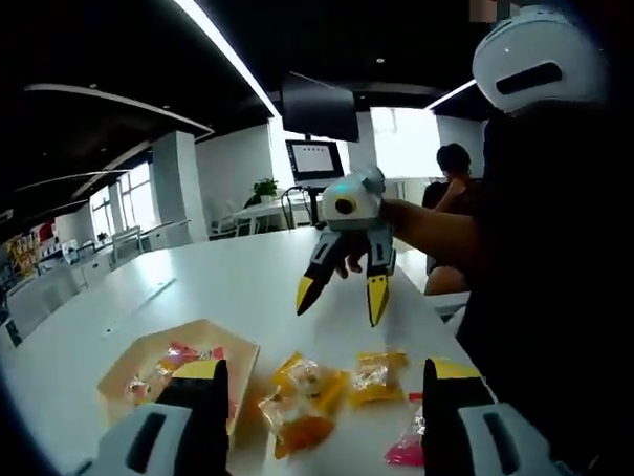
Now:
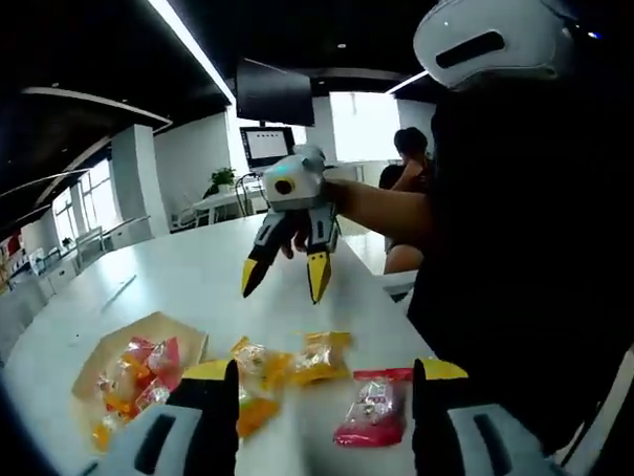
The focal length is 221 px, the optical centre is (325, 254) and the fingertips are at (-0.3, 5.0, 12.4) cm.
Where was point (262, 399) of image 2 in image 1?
[314, 417]
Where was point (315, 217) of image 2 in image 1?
[374, 238]
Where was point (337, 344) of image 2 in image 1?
[394, 365]
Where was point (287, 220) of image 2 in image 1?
[343, 240]
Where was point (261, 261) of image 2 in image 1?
[317, 280]
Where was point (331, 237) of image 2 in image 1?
[391, 260]
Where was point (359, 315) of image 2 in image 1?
[414, 337]
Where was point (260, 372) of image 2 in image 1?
[313, 390]
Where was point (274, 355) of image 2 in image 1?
[329, 374]
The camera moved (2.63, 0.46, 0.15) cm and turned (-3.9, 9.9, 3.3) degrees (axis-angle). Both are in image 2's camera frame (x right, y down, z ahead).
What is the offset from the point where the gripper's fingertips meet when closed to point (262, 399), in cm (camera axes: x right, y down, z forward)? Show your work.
Same point in image 1: (314, 417)
Lens distortion: too large to triangulate
Depth: about 14.1 cm
Right of the camera: about -4.9 cm
Down from the camera: about 11.4 cm
From the fingertips = (right, down, depth) - fingertips = (-4.9, 11.4, 14.1) - (-0.3, 5.0, 12.4) = (-4.6, 6.4, 1.7) cm
Would the fingertips close on that exact spot? no
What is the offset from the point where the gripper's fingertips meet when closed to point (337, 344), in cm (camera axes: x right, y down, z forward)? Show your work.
Same point in image 1: (394, 365)
Lens distortion: too large to triangulate
Depth: about 19.5 cm
Right of the camera: about 1.2 cm
Down from the camera: about 8.4 cm
From the fingertips = (right, down, depth) - fingertips = (1.2, 8.4, 19.5) - (-0.3, 5.0, 12.4) = (1.5, 3.4, 7.1) cm
Would the fingertips close on that exact spot? no
